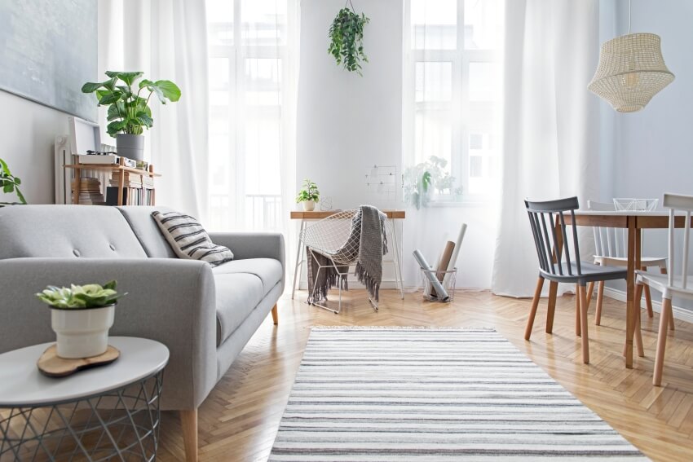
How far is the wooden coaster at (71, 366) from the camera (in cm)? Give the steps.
Edges: (38, 359), (116, 360)
Real span ≈ 17.4 cm
Apparent span = √((116 − 38)² + (360 − 359)²) = 78 px
Focal length ≈ 400 px
Distance = focal length × real span ÷ apparent span = 400 × 17.4 ÷ 78 = 89.2 cm
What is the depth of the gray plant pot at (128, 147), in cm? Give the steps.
Edges: (116, 147), (144, 147)
Real span ≈ 20.1 cm
Apparent span = 144 − 116 = 28 px
Distance = focal length × real span ÷ apparent span = 400 × 20.1 ÷ 28 = 287.1 cm
